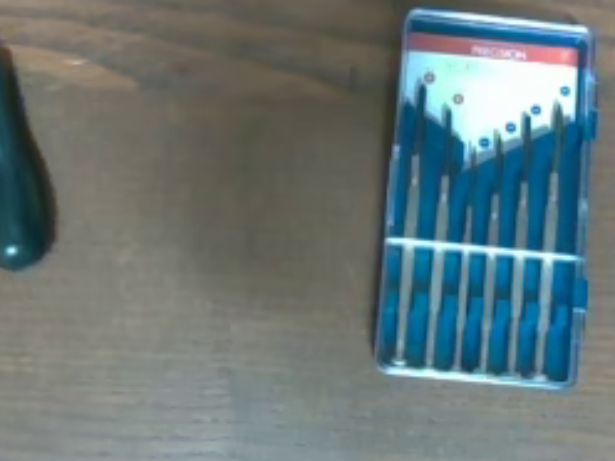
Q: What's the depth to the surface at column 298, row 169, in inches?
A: ~11.7 in.
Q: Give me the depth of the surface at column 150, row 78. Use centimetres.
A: ~30.5 cm.
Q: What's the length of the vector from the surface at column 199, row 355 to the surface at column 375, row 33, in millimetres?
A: ~136 mm.
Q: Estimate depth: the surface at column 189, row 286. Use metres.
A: ~0.292 m.
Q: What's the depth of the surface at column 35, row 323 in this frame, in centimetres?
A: ~29.0 cm.
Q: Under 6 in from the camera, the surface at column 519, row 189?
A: No.
